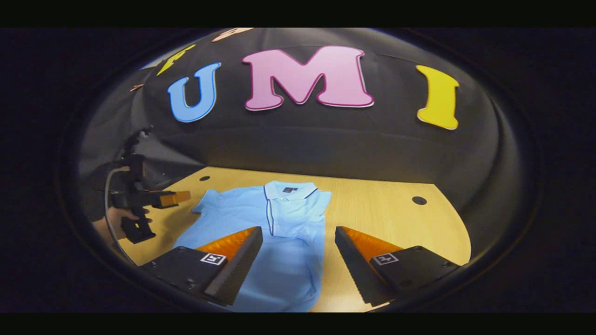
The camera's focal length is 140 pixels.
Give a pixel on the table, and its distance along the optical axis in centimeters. (386, 214), 33.3 cm
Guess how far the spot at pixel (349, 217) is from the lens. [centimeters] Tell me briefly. Its depth is about 34.4 cm.
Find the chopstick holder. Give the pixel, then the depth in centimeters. The camera can't see the chopstick holder from here.
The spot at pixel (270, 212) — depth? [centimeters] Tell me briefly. I'd estimate 37.0 cm.
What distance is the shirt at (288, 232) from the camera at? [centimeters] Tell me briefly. Close to 30.1 cm.
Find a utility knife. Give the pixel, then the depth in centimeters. I don't see any utility knife in this image.
